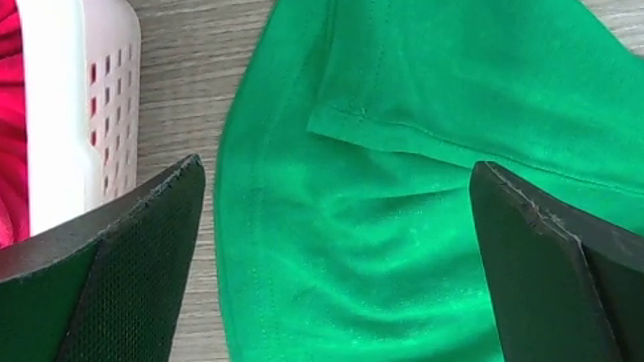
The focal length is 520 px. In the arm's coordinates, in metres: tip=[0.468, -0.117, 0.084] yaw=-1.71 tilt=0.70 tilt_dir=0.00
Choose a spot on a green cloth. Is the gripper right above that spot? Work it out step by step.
Green cloth: at (422, 52)
Going straight down, the gripper lands at: (362, 124)
Error right in the picture ≈ 0.023 m
Error up in the picture ≈ 0.029 m
Picture right, in the arm's axes = (cos(yaw), sin(yaw)) = (cos(-1.71), sin(-1.71)) = (-0.139, -0.990)
Picture up, in the arm's axes = (-sin(yaw), cos(yaw)) = (0.990, -0.139)
Move = error right × picture right + error up × picture up = 0.023 × (-0.139, -0.990) + 0.029 × (0.990, -0.139) = (0.026, -0.027) m
New position = tip + move = (0.468, -0.117) + (0.026, -0.027) = (0.494, -0.144) m
Length of the move = √(0.026² + (-0.027)²) = 0.037 m
Lined up (within 0.02 m)? 0.037 ≥ 0.02, so no
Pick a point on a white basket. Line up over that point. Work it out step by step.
White basket: at (79, 25)
Going straight down, the gripper lands at: (362, 124)
Error right in the picture ≈ -0.053 m
Error up in the picture ≈ 0.042 m
Picture right, in the arm's axes = (cos(yaw), sin(yaw)) = (cos(-1.71), sin(-1.71)) = (-0.139, -0.990)
Picture up, in the arm's axes = (-sin(yaw), cos(yaw)) = (0.990, -0.139)
Move = error right × picture right + error up × picture up = -0.053 × (-0.139, -0.990) + 0.042 × (0.990, -0.139) = (0.049, 0.047) m
New position = tip + move = (0.468, -0.117) + (0.049, 0.047) = (0.517, -0.070) m
Length of the move = √(0.049² + 0.047²) = 0.068 m
Lined up to begin with (within 0.02 m)? 0.068 ≥ 0.02, so no
